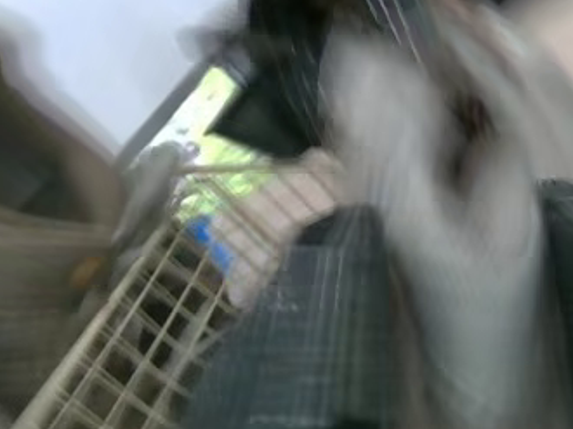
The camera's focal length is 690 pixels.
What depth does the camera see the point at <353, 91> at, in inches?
I'd estimate 4.4 in.
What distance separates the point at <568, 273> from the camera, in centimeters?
Estimated at 7.5 cm.
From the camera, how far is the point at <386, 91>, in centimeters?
11.0 cm.
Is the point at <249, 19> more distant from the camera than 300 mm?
No.
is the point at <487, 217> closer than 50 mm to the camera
No.
